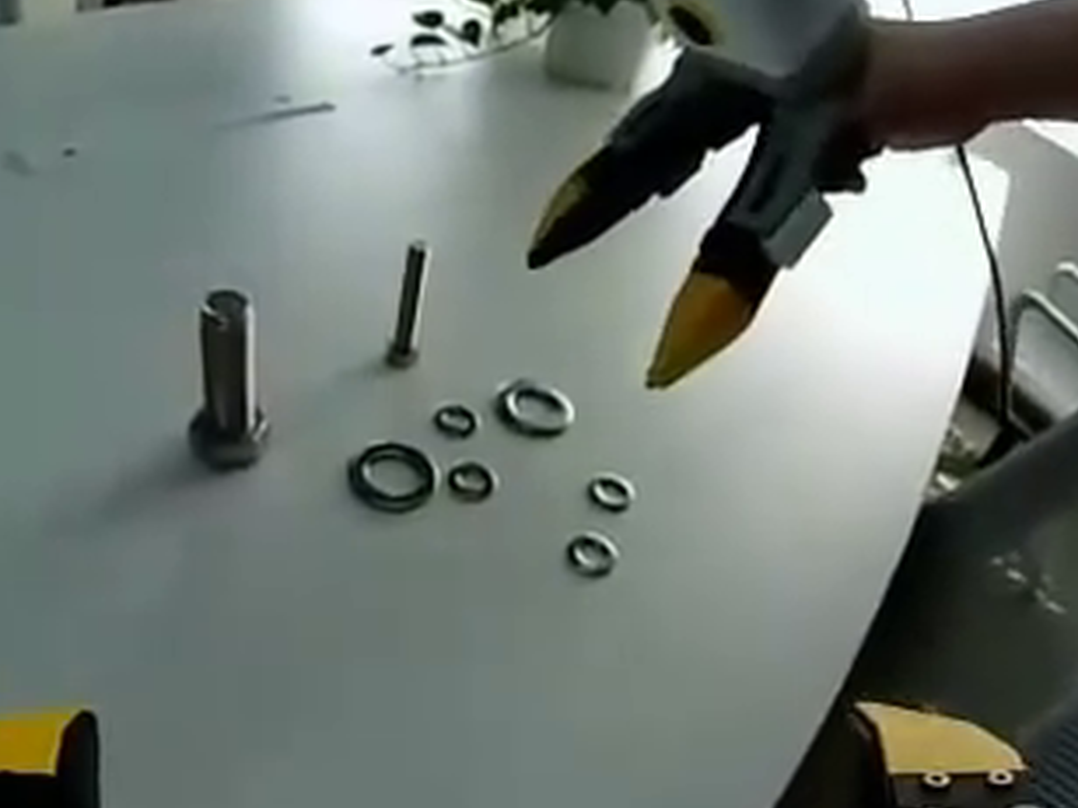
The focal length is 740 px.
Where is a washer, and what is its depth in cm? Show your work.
Location: (372, 456)
Edge pixels: (348, 477), (435, 477)
Size in pixels = 435 - 348 = 87 px
Actual size ≈ 3.5 cm
Distance from the camera = focal length × actual size / size in pixels = 740 × 3.5 / 87 = 29.8 cm
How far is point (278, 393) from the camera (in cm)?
31.8
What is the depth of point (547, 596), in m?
0.257
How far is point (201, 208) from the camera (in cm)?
44.6
